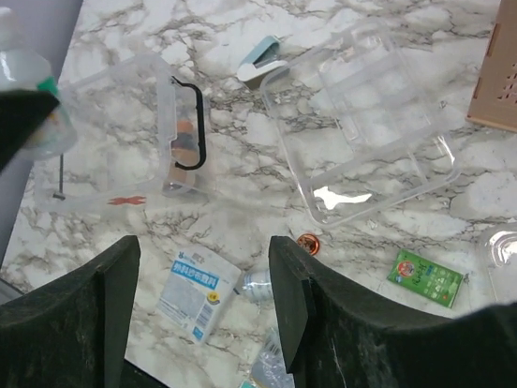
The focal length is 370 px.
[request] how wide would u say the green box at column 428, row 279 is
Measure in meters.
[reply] It measures about 0.032 meters.
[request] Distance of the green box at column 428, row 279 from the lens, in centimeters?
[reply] Maybe 34.2 centimeters.
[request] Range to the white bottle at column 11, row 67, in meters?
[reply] Somewhere near 0.237 meters.
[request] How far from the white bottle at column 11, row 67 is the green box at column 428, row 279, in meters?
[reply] About 0.382 meters apart.
